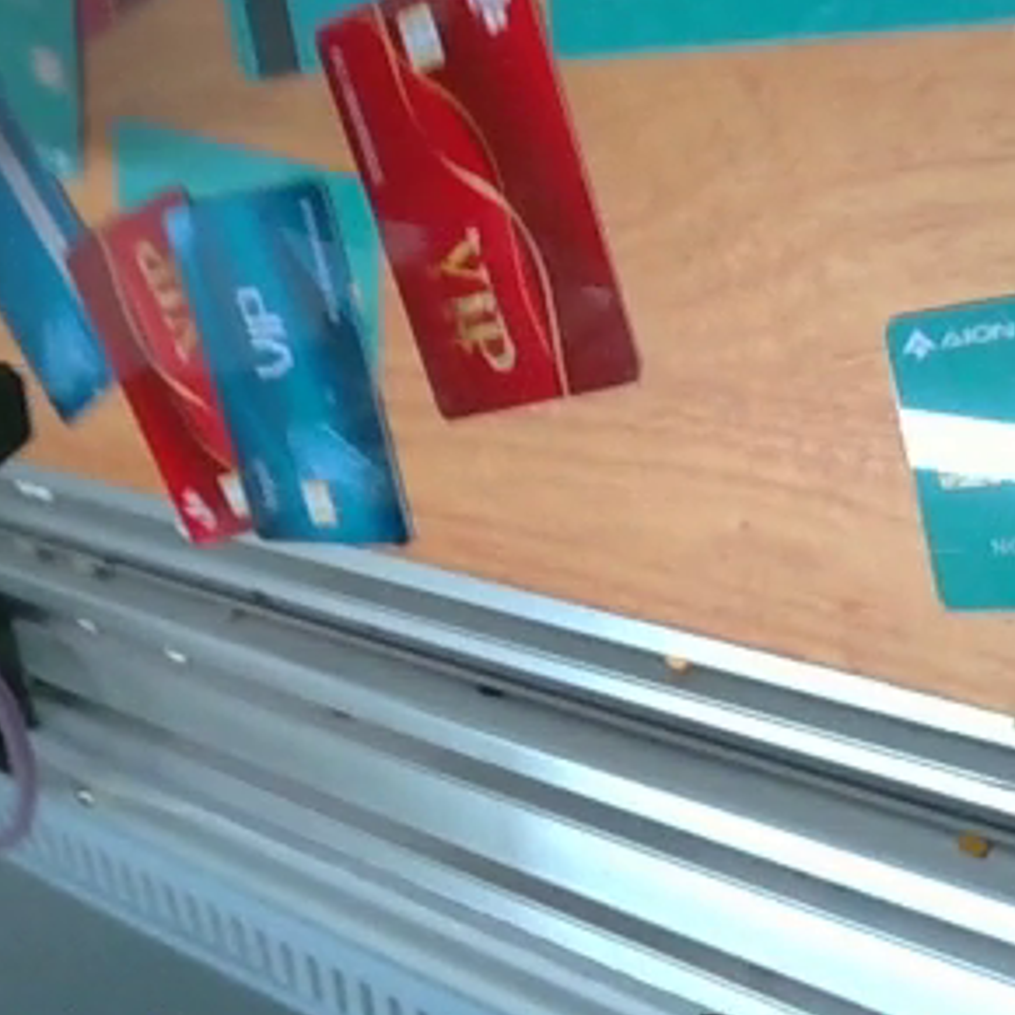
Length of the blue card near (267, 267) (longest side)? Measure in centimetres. 8 centimeters
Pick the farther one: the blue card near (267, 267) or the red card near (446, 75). the blue card
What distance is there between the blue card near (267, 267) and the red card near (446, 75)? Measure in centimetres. 7 centimeters
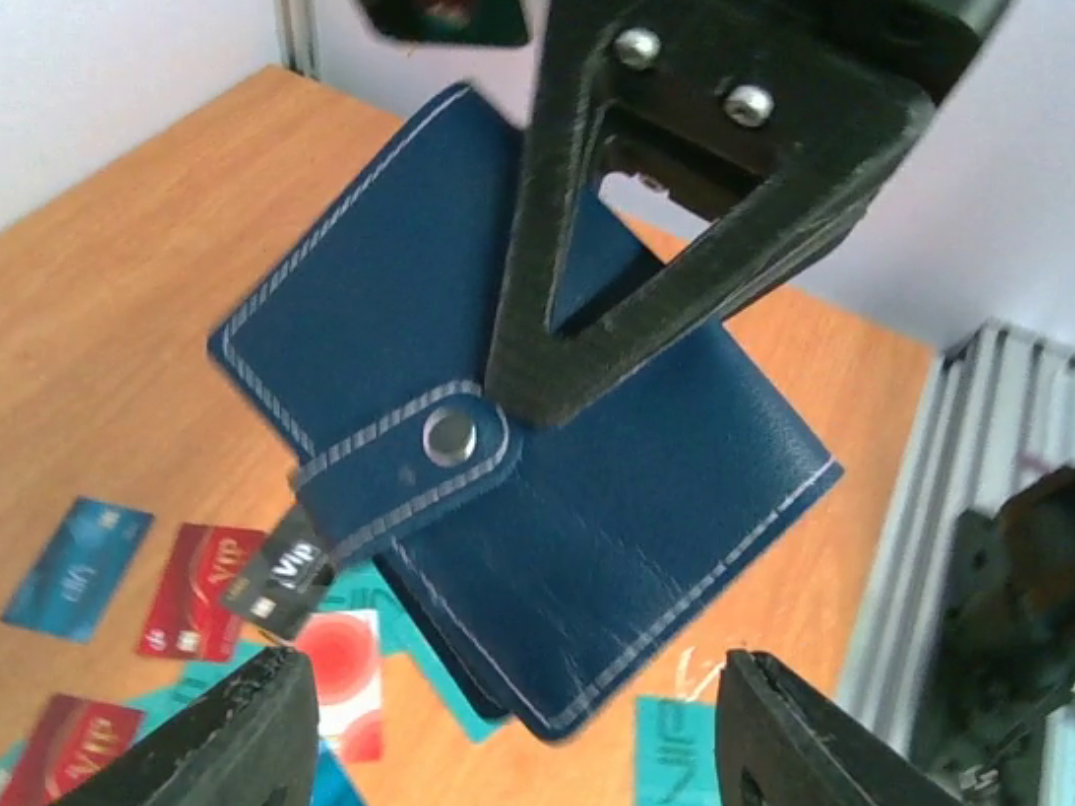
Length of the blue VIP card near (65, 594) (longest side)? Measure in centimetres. 8 centimeters
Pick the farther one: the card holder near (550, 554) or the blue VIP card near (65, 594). the blue VIP card
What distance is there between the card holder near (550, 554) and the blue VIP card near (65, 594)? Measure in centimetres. 41 centimeters
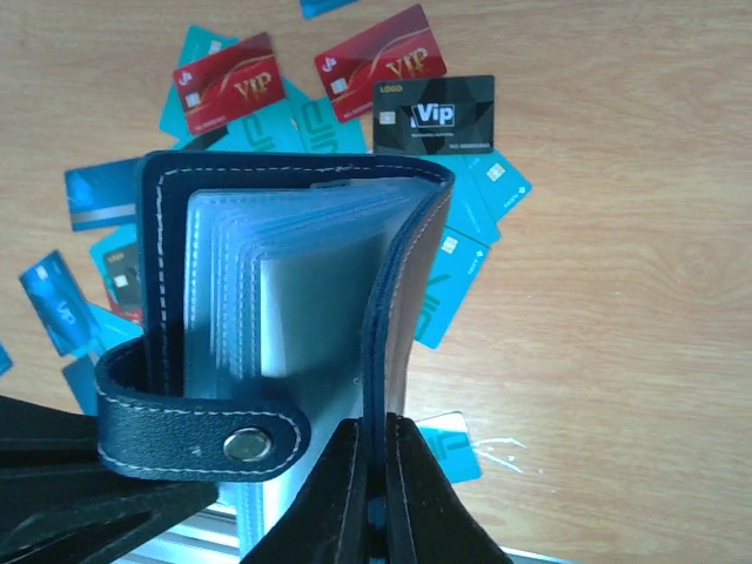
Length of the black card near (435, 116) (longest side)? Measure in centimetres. 8 centimeters
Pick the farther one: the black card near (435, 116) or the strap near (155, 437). the black card
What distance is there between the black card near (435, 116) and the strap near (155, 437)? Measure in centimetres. 29 centimeters
